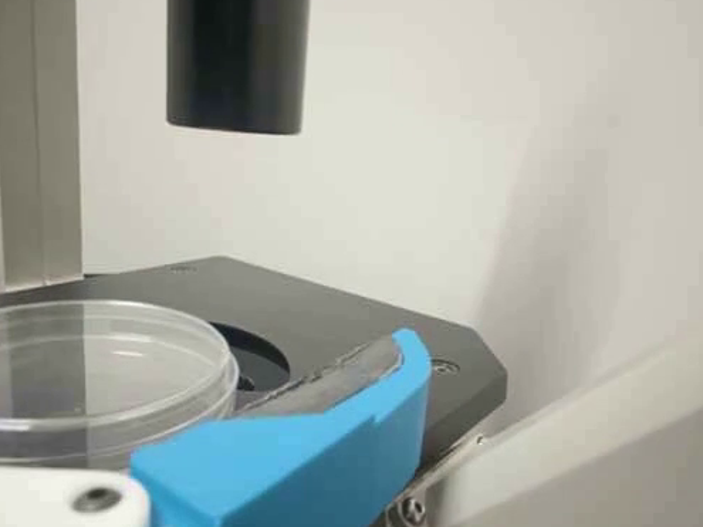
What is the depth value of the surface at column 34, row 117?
Roughly 11.6in from the viewpoint.
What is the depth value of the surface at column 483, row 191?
Roughly 21.5in from the viewpoint.
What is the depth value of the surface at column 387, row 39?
Roughly 22.3in from the viewpoint.
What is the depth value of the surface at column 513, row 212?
Roughly 21.1in from the viewpoint.
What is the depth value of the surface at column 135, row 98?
Roughly 27.5in from the viewpoint.
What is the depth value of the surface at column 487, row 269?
Roughly 21.9in from the viewpoint.
